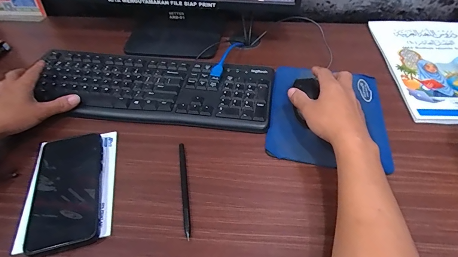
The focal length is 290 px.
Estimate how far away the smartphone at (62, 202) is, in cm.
37.3
